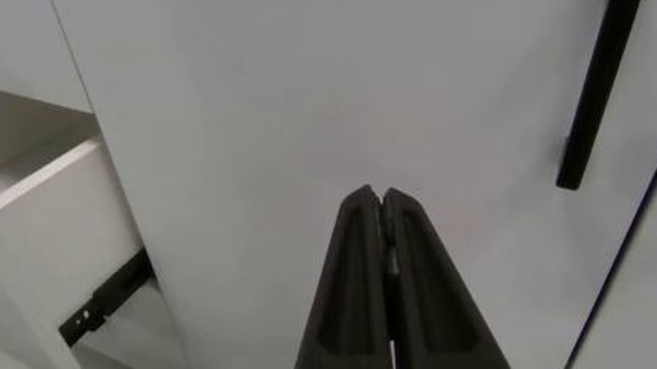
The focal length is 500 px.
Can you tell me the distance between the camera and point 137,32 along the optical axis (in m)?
0.334

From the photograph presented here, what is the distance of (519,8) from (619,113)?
0.065 meters

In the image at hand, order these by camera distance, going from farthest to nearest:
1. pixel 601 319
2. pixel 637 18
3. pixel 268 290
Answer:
pixel 268 290
pixel 601 319
pixel 637 18

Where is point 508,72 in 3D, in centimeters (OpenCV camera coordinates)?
(8.5, -5.2, 23.4)

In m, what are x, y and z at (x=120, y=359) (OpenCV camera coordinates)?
(-0.297, 0.252, 0.702)

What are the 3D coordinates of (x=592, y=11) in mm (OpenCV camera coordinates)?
(108, -71, 203)

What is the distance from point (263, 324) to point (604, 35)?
15.29 inches

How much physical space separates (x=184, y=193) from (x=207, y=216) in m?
0.026

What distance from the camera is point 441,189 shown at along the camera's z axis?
29.1 cm

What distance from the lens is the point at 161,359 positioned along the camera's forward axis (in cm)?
63.7

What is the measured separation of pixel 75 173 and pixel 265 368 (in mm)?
278

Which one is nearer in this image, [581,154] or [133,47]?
[581,154]

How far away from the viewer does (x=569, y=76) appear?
221mm

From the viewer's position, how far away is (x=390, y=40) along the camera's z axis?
0.840 feet

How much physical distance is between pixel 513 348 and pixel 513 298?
51mm

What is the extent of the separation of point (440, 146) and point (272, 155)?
0.400ft

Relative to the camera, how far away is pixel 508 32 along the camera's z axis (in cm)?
22.4

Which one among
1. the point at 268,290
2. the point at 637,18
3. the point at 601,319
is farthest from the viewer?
the point at 268,290

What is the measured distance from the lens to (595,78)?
7.52 inches

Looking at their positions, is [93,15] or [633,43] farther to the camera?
[93,15]

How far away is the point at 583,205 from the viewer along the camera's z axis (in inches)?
9.89

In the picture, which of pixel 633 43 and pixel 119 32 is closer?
pixel 633 43

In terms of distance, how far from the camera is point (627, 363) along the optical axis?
293 mm
